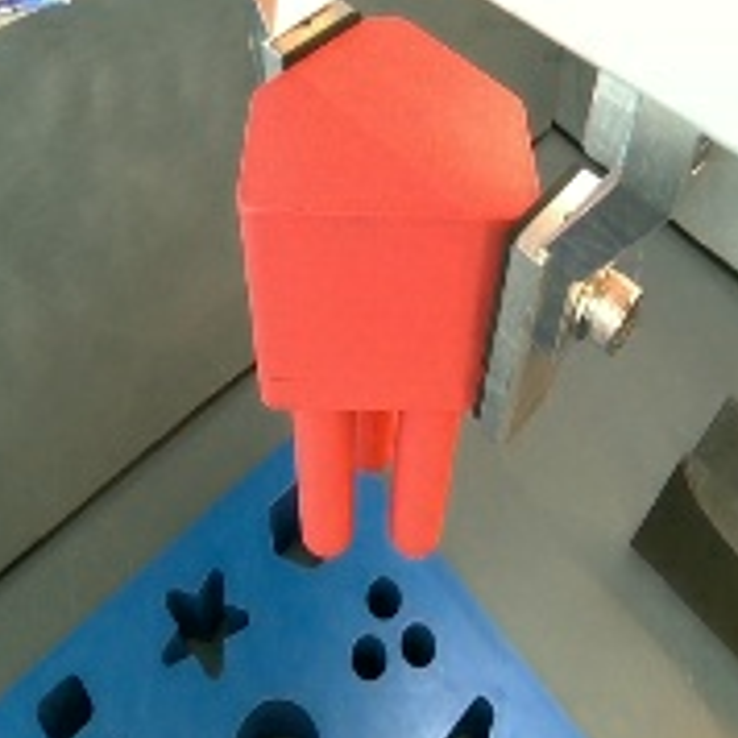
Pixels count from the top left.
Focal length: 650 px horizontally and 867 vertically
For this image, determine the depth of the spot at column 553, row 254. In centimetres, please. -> 10.9 cm
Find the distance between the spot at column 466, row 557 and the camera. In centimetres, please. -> 41.1 cm
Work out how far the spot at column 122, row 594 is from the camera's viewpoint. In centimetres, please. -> 33.4 cm
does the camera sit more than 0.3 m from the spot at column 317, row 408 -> no
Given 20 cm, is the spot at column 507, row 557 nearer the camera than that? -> no
